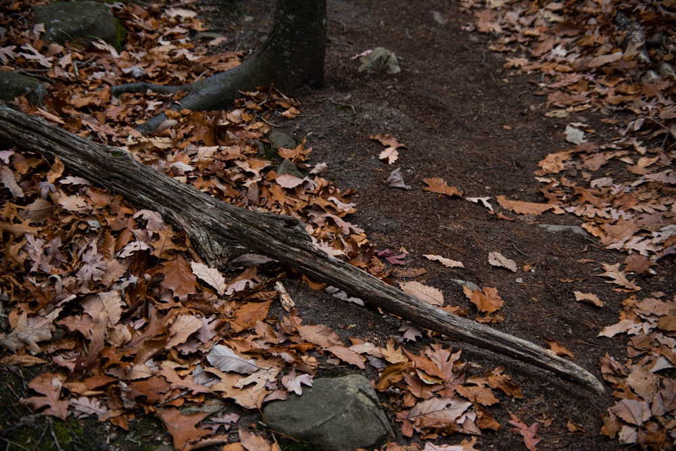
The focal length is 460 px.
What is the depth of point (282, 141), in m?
4.67
